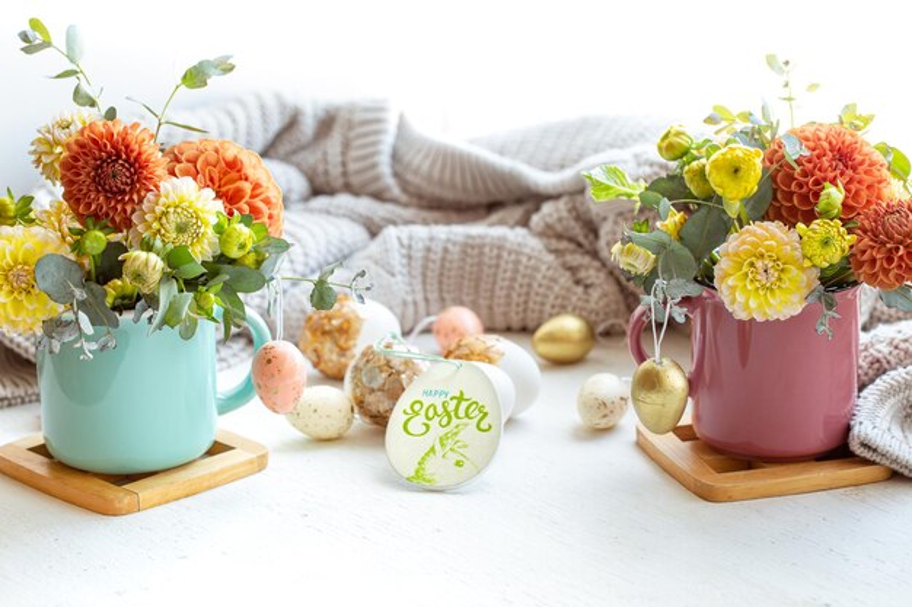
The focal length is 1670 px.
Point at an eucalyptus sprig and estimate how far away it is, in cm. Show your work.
Pixel: (73, 58)
Opposite edges: (29, 19), (112, 118)
Size in the image = √((112 - 29)² + (118 - 19)²) = 129 px
Real size ≈ 6.1 cm
Distance = focal length × real size / size in the image = 1670 × 6.1 / 129 = 79.0 cm
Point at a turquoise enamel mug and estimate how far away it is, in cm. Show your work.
Pixel: (137, 398)
Opposite edges: (44, 424), (268, 336)
Size in the image = √((268 - 44)² + (424 - 336)²) = 241 px
Real size ≈ 11.7 cm
Distance = focal length × real size / size in the image = 1670 × 11.7 / 241 = 81.1 cm
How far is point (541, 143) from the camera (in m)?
1.217
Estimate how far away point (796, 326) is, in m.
0.813
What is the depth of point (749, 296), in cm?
78.7
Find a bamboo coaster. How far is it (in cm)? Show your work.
Pixel: (751, 473)
Opposite edges: (640, 447), (885, 479)
Size in the image = √((885 - 640)² + (479 - 447)²) = 247 px
Real size ≈ 12.3 cm
Distance = focal length × real size / size in the image = 1670 × 12.3 / 247 = 83.2 cm
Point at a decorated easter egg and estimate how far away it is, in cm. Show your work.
Pixel: (447, 425)
Opposite edges: (407, 481), (490, 367)
Size in the image = √((490 - 407)² + (481 - 367)²) = 141 px
Real size ≈ 7.1 cm
Distance = focal length × real size / size in the image = 1670 × 7.1 / 141 = 84.1 cm
